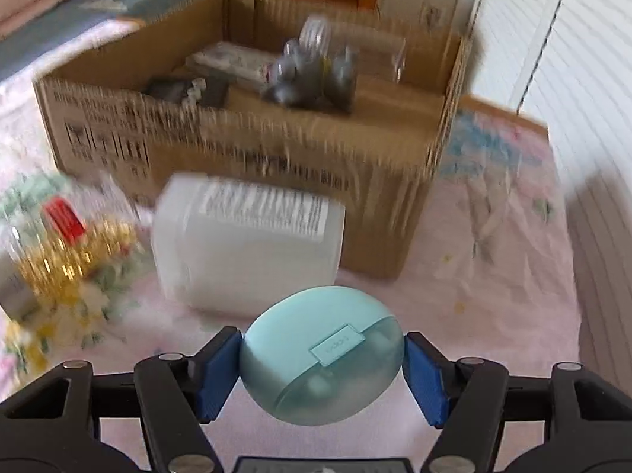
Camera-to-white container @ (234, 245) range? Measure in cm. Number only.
18.4
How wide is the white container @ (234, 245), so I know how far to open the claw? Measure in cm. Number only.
8.1
